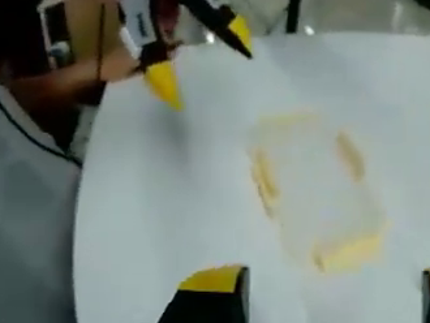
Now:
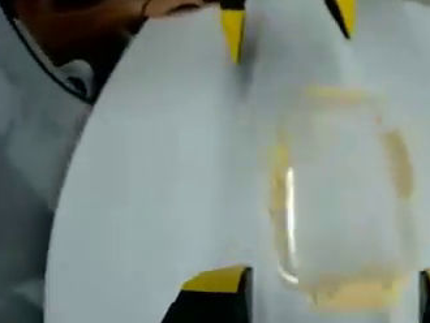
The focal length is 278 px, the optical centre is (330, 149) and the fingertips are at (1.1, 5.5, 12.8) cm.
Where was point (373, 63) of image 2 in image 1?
[305, 89]
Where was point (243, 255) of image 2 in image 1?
[239, 258]
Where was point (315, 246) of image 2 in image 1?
[299, 242]
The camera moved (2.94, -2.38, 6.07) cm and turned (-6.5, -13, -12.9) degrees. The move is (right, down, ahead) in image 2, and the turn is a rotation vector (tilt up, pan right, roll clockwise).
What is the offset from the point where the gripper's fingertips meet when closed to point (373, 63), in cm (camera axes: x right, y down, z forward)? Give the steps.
In image 1: (305, 89)
Lens distortion: too large to triangulate
Depth ≈ 32.6 cm
Right of the camera ≈ 5.2 cm
Down from the camera ≈ -10.6 cm
Offset = (right, down, depth) - fingertips = (5.2, -10.6, 32.6) - (1.1, 5.5, 12.8) = (4.1, -16.1, 19.8) cm
Would closing now pinch that exact spot? no
